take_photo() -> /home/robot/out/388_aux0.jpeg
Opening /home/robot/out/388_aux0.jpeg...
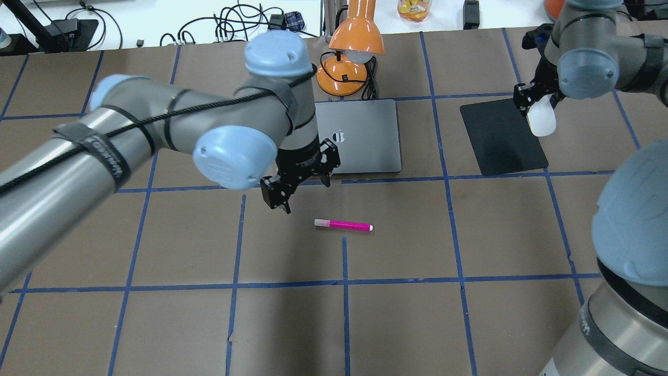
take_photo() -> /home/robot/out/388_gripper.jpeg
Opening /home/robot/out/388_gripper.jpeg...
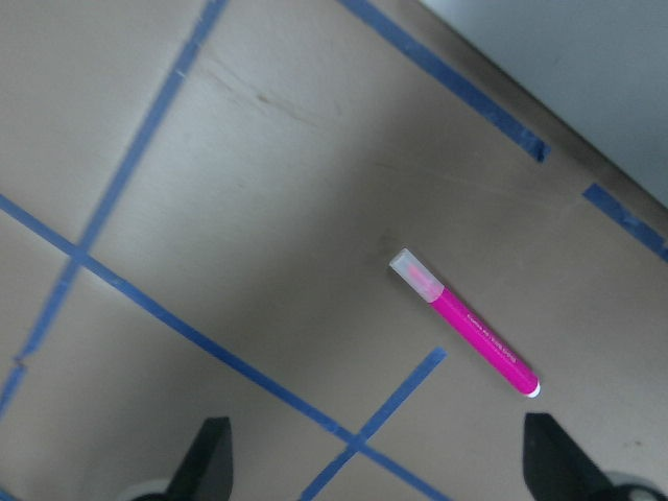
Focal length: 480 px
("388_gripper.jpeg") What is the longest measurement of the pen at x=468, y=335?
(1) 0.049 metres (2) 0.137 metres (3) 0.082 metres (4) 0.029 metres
2

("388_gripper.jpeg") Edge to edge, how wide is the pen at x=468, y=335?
0.017 metres

